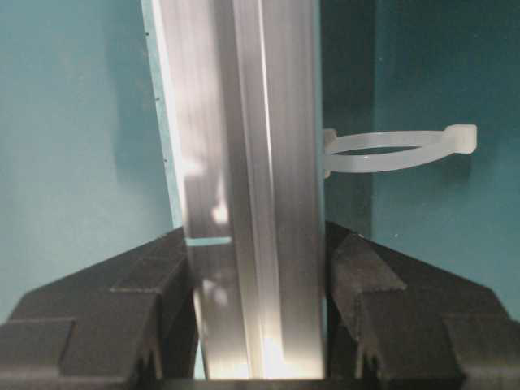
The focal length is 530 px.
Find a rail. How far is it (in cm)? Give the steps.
Position in the image: (243, 121)
Edge pixels: (180, 191), (322, 187)
Apparent size = sqrt((322 - 180)^2 + (191 - 187)^2) = 142 px
Actual size ≈ 3.0 cm
Distance from the camera = focal length * actual size / apparent size = 530 * 3.0 / 142 = 11.2 cm
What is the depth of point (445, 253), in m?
0.18
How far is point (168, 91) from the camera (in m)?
0.11
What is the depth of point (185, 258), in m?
0.11
